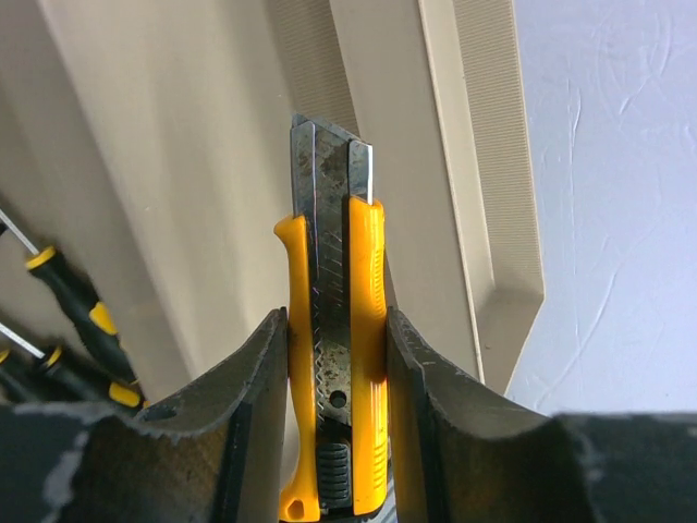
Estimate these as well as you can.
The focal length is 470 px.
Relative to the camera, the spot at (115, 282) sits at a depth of 7.1 inches.
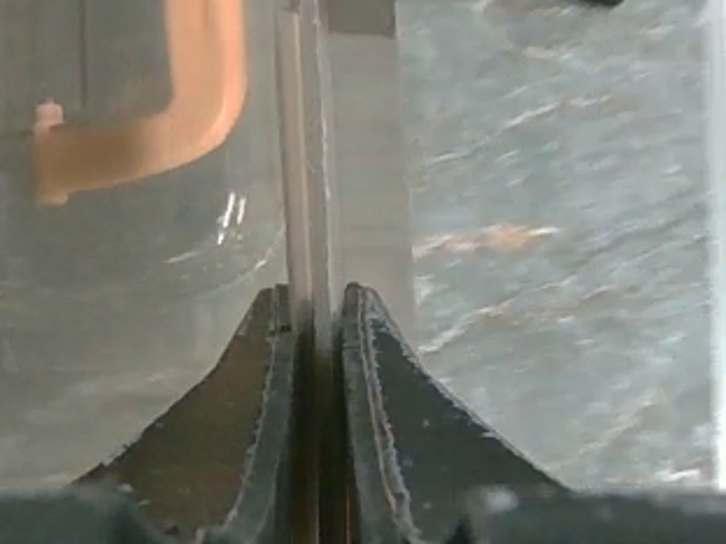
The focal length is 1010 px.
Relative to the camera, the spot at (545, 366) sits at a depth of 16.6 inches.
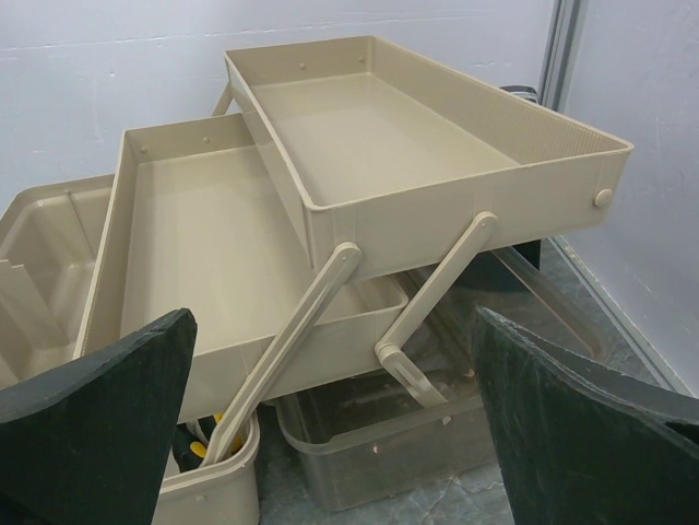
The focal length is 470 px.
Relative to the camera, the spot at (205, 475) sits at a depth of 9.2 inches.
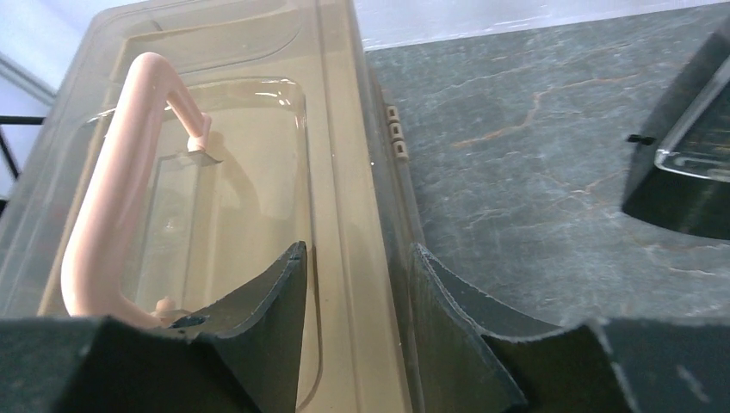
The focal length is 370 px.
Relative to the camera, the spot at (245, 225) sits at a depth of 7.8 inches.
